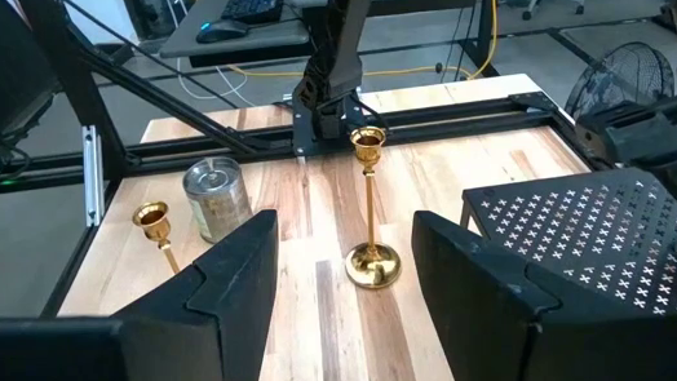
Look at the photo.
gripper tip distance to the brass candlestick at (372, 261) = 16.3 inches
